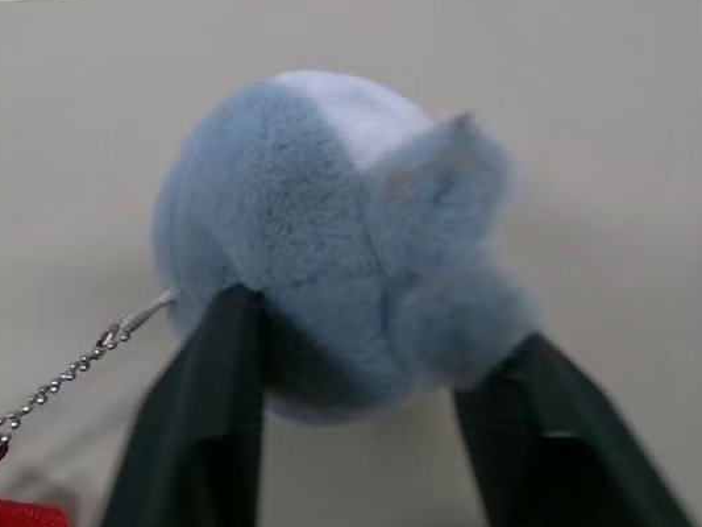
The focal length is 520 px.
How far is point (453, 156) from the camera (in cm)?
6.8
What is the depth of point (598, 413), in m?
0.066
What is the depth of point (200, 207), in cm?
9.5
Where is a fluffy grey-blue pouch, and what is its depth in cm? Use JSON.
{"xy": [316, 193], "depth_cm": 8.0}
